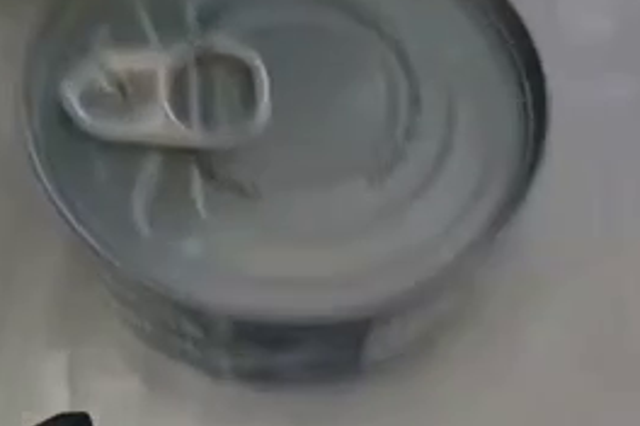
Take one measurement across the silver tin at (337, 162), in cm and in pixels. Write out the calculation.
Physical span ≈ 8.0 cm
Edge pixels: (50, 19), (492, 240)
Span in pixels = √((492 − 50)² + (240 − 19)²) = 494 px
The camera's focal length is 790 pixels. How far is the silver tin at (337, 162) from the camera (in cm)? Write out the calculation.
Distance from the camera = focal length × physical span / span in pixels = 790 × 8.0 / 494 = 12.8 cm
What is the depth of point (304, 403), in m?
0.14
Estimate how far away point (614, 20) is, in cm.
18.6
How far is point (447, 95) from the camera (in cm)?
12.9
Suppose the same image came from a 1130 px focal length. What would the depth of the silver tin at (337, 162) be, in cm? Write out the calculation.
Distance from the camera = focal length × physical span / span in pixels = 1130 × 8.0 / 494 = 18.3 cm
